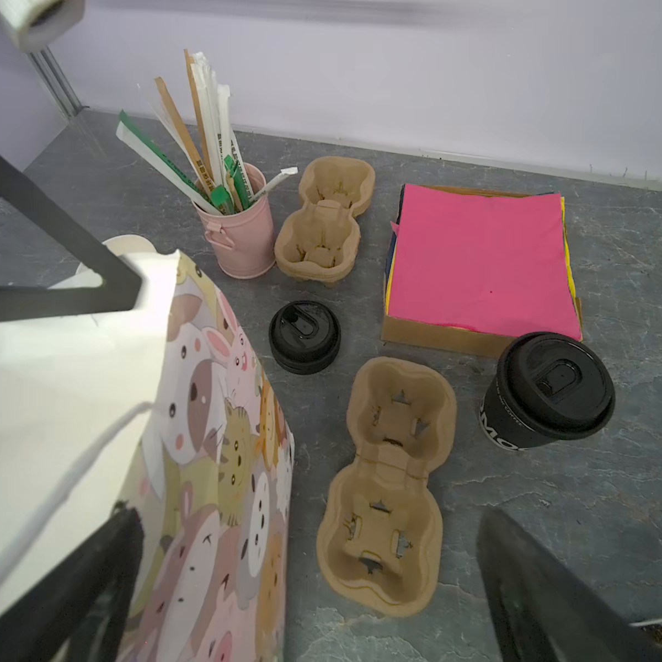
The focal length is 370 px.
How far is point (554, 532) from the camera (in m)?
0.358
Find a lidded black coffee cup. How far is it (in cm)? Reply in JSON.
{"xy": [547, 389], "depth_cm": 30.9}
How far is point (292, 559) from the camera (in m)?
0.366
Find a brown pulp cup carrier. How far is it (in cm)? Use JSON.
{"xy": [391, 475], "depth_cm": 35.6}
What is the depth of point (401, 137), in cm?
63.9
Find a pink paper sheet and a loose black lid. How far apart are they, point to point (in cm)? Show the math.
Pink paper sheet: at (484, 263), depth ≈ 46.0 cm
Loose black lid: at (304, 336), depth ≈ 44.7 cm
Offset across the image ≈ 23.7 cm
Depth offset = 46.0 - 44.7 = 1.3 cm
Straight-line distance = √(offset across the image² + depth offset²) = √(23.7² + 1.3²) = 23.7 cm
